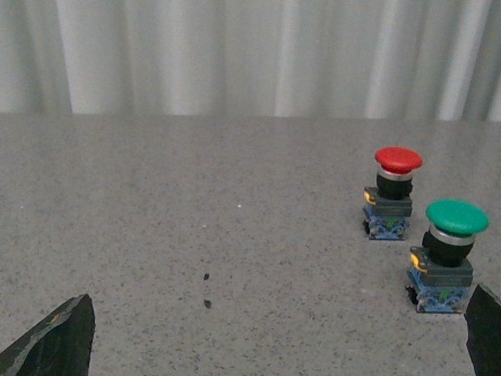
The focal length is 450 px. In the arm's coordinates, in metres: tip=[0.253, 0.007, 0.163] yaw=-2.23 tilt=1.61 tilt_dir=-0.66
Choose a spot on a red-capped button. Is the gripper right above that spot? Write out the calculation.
Red-capped button: at (392, 193)
Going straight down, the gripper lands: below the image
Offset right in the image ≈ 0.131 m
Offset up in the image ≈ 0.266 m
Image right, in the arm's axes = (cos(yaw), sin(yaw)) = (cos(-2.23), sin(-2.23)) = (-0.612, -0.790)
Image up, in the arm's axes = (-sin(yaw), cos(yaw)) = (0.790, -0.612)
Move = offset right · image right + offset up · image up = 0.131 · (-0.612, -0.790) + 0.266 · (0.790, -0.612) = (0.130, -0.266) m
Goal = tip + move = (0.253, 0.007) + (0.130, -0.266) = (0.383, -0.259) m
Distance to move = √(0.130² + (-0.266)²) = 0.296 m
Lined up (within 0.02 m)? 0.296 ≥ 0.02, so no
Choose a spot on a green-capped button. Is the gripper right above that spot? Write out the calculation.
Green-capped button: at (447, 255)
Going straight down, the gripper lands: below the image
Offset right in the image ≈ 0.136 m
Offset up in the image ≈ 0.170 m
Image right, in the arm's axes = (cos(yaw), sin(yaw)) = (cos(-2.23), sin(-2.23)) = (-0.612, -0.790)
Image up, in the arm's axes = (-sin(yaw), cos(yaw)) = (0.790, -0.612)
Move = offset right · image right + offset up · image up = 0.136 · (-0.612, -0.790) + 0.170 · (0.790, -0.612) = (0.051, -0.211) m
Goal = tip + move = (0.253, 0.007) + (0.051, -0.211) = (0.304, -0.204) m
Distance to move = √(0.051² + (-0.211)²) = 0.217 m
Lined up (within 0.02 m)? 0.217 ≥ 0.02, so no
